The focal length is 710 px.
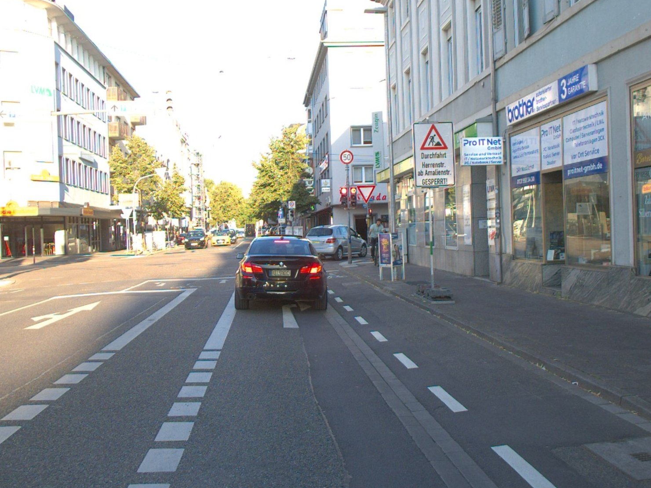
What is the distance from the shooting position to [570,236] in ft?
43.3

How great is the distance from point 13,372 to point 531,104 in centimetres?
1071

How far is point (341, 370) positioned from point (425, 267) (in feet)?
54.0

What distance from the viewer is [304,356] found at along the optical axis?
29.8ft

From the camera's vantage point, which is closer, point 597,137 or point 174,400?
point 174,400

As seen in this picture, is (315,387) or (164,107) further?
(164,107)

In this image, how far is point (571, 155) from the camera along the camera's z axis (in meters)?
12.9

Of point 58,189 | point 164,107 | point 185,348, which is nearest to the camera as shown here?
point 185,348

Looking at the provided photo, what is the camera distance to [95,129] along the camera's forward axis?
2353 inches

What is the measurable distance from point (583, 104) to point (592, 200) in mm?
2368

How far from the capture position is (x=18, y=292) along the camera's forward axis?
70.6ft

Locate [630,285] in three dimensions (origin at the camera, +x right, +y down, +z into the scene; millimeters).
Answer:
(4627, 600, 10836)

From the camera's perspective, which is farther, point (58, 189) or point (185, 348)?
point (58, 189)

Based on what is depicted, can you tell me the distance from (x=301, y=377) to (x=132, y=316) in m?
6.60

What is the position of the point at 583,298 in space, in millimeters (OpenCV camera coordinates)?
(4516, 910, 12469)

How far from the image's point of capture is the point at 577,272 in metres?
12.7

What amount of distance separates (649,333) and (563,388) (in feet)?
10.1

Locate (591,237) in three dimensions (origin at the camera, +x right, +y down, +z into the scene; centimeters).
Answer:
(536, -12, 1435)

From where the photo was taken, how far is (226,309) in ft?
48.0

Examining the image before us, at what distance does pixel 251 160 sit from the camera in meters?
62.4

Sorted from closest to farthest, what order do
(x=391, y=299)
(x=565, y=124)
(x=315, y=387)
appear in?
(x=315, y=387), (x=565, y=124), (x=391, y=299)

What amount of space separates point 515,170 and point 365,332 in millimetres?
6574

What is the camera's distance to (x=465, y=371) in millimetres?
7702
